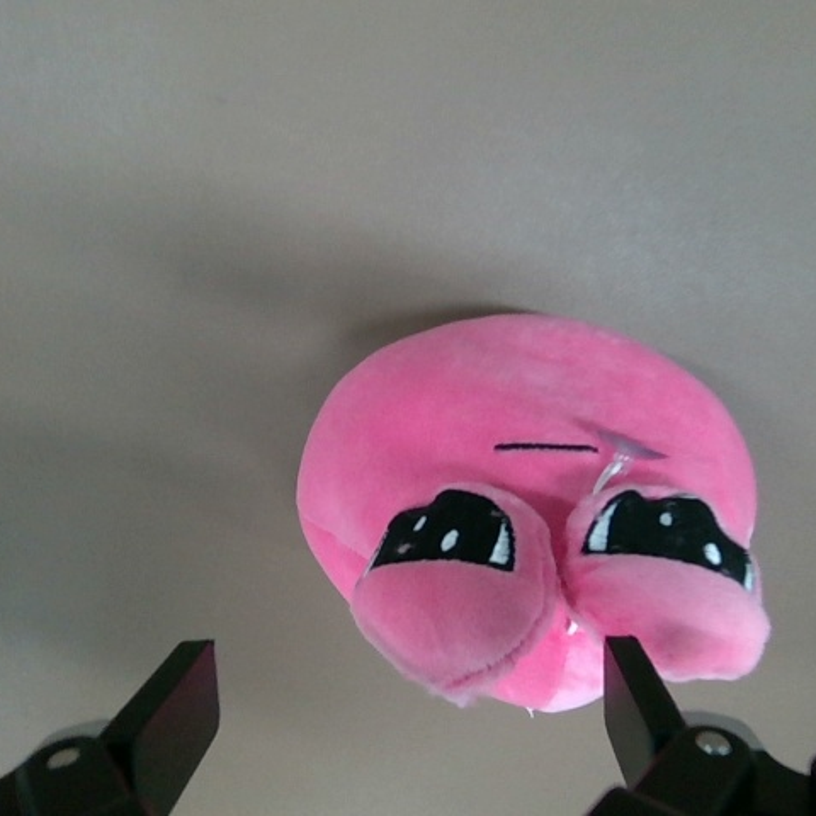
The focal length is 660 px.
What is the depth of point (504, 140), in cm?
29.2
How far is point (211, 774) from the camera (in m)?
0.388
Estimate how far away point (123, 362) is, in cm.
32.9
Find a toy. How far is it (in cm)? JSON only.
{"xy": [526, 461], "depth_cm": 21.7}
